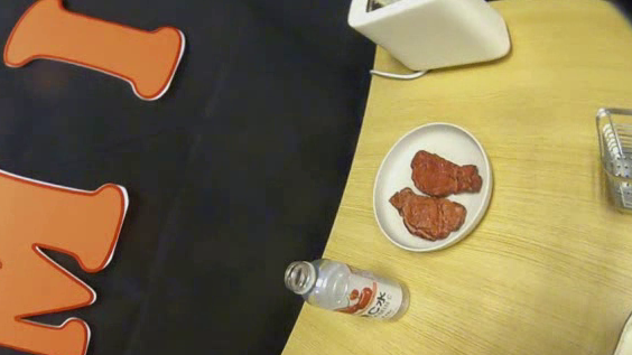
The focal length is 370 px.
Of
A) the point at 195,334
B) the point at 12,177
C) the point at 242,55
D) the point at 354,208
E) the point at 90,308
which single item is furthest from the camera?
the point at 354,208

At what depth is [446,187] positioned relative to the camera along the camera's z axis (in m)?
0.493

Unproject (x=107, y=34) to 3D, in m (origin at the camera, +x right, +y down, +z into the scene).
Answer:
(-0.297, -0.287, 0.472)

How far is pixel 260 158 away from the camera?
2.007 ft

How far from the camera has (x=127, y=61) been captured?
0.489m

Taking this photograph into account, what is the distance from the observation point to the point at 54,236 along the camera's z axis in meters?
0.404

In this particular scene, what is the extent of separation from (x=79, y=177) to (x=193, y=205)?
0.611 ft

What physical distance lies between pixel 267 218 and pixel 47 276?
0.380 meters

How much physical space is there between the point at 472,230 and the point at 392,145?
0.239 metres

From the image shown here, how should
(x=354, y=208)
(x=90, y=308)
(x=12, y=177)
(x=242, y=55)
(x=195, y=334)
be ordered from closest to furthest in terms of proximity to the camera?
(x=12, y=177)
(x=90, y=308)
(x=195, y=334)
(x=242, y=55)
(x=354, y=208)

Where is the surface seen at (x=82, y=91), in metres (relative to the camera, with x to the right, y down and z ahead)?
(-0.328, -0.169, 0.447)

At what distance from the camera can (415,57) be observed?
1.809ft

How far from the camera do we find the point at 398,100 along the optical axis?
2.155 feet

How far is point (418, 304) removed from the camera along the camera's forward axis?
0.473 metres

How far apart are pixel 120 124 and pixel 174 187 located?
14.1 cm

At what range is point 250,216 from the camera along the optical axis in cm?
59.8

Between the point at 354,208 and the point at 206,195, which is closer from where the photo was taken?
the point at 206,195

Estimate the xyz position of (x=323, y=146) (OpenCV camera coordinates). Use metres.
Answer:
(0.016, -0.067, 0.689)

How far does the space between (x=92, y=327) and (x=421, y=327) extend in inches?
19.96

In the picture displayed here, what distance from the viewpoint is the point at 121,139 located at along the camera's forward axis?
0.479m

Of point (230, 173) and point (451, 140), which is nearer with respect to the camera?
point (451, 140)

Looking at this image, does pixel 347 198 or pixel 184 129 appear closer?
pixel 184 129

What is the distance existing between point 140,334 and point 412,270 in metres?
0.454
